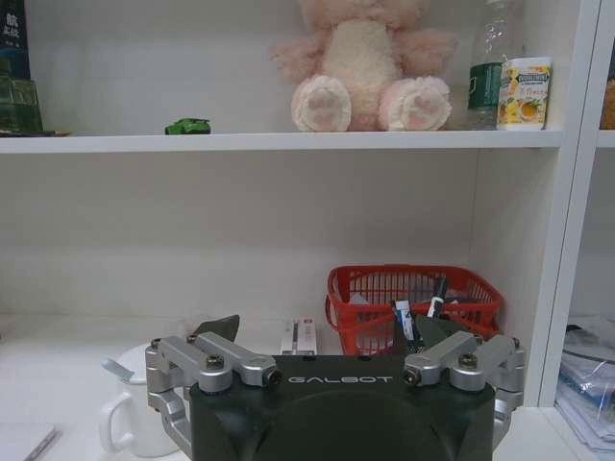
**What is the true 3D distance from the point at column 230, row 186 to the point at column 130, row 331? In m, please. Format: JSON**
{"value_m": 0.327}

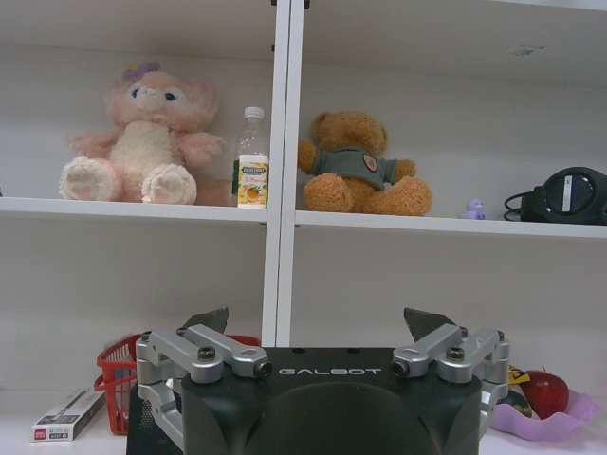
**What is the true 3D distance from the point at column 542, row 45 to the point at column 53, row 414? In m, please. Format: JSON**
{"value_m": 1.017}

